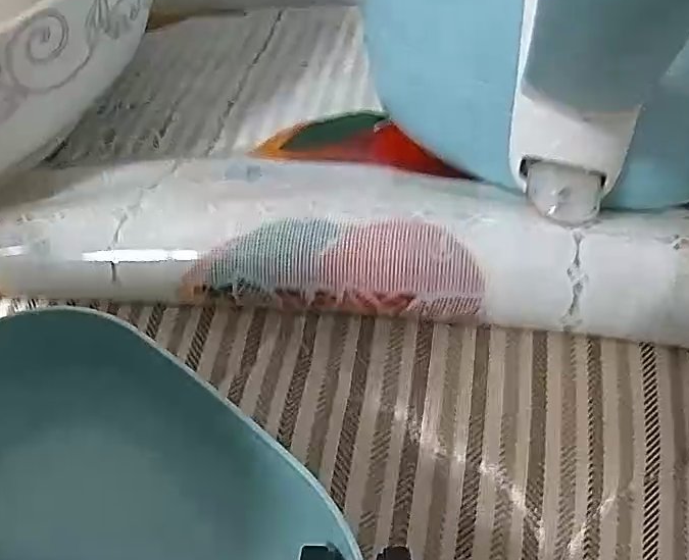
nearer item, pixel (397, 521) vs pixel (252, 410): Pixel (397, 521)
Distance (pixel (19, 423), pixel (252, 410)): 6.4 cm
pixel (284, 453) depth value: 12.0 cm
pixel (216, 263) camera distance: 16.6 cm
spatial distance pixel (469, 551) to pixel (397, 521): 1.9 cm
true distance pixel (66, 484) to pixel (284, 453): 6.8 cm
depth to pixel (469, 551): 13.4 cm
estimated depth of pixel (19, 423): 14.9 cm
